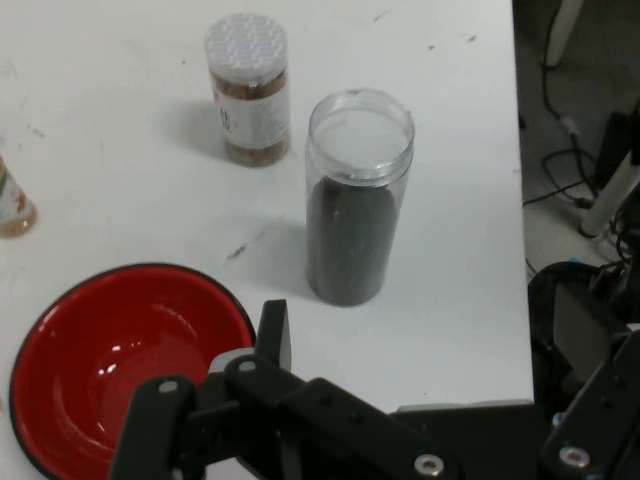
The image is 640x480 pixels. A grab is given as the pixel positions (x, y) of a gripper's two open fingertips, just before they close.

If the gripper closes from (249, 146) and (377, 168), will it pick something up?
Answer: No

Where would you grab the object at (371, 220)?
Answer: [[290, 153], [426, 168]]

